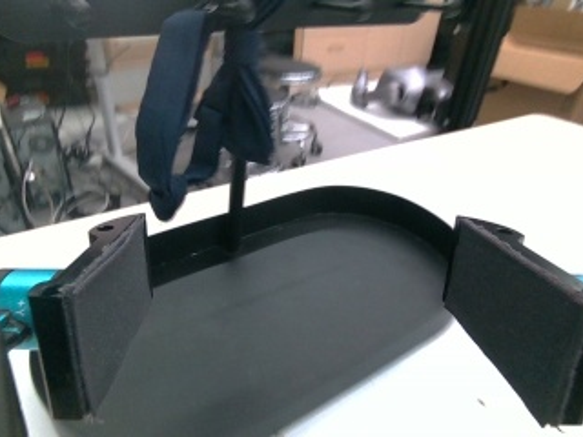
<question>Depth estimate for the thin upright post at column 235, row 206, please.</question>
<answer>The thin upright post at column 235, row 206 sits about 0.290 m away.</answer>
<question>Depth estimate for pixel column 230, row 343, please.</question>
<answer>Pixel column 230, row 343 sits about 0.245 m away.</answer>
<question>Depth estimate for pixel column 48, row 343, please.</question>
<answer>Pixel column 48, row 343 sits about 0.060 m away.</answer>
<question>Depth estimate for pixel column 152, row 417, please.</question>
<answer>Pixel column 152, row 417 sits about 0.200 m away.</answer>
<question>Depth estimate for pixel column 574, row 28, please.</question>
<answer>Pixel column 574, row 28 sits about 1.849 m away.</answer>
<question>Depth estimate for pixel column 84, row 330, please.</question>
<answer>Pixel column 84, row 330 sits about 0.064 m away.</answer>
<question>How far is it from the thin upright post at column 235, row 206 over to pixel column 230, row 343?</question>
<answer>Just about 0.098 m.</answer>
